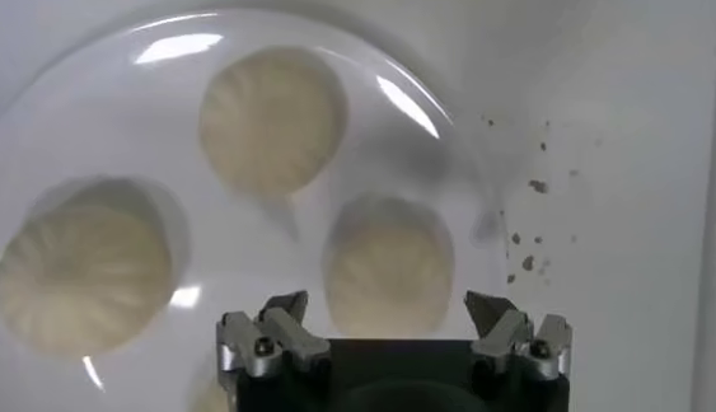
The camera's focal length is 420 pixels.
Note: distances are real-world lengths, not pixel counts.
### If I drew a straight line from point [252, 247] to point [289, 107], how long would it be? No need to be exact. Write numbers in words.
Eighty-nine millimetres.

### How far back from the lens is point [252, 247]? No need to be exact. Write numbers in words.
Two hundred sixty-four millimetres.

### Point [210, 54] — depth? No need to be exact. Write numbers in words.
Two hundred forty-six millimetres.

